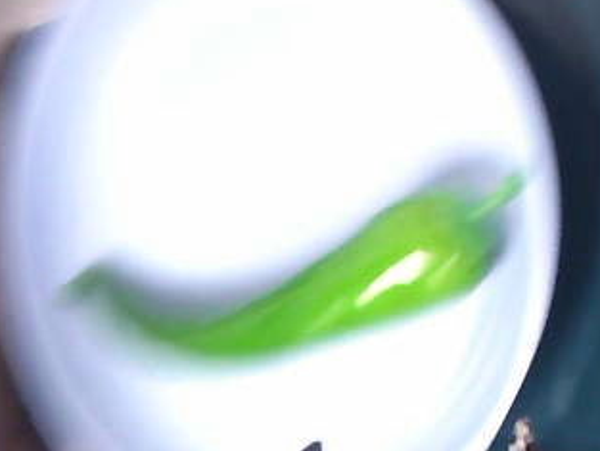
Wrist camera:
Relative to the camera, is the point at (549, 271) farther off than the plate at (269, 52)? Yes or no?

No

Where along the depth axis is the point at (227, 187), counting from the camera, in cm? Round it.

Roughly 30 centimeters.

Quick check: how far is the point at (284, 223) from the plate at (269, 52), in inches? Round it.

About 2 inches apart.

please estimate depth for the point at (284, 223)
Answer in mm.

That's 282 millimeters.

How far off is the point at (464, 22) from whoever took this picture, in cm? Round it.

Looks like 22 centimeters.

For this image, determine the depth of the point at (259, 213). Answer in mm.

288 millimeters.

